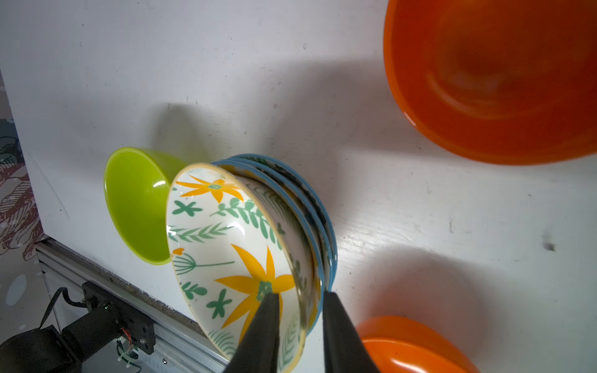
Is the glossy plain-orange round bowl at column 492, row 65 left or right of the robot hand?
Right
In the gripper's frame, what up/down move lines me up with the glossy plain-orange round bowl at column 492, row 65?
Up 92 millimetres
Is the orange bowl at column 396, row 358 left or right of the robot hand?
Right
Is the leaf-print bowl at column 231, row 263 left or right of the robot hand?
Left
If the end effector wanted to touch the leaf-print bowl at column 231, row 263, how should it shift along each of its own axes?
Left 55 millimetres, down 39 millimetres, forward 60 millimetres
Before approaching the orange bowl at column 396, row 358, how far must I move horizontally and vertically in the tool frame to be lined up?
Right 80 millimetres, down 107 millimetres
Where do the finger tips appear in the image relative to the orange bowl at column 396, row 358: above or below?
Above
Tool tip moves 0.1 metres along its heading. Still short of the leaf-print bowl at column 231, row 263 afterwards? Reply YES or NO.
NO
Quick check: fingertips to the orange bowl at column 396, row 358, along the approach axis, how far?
About 32 millimetres
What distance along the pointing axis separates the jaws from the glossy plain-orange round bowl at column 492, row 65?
About 76 millimetres
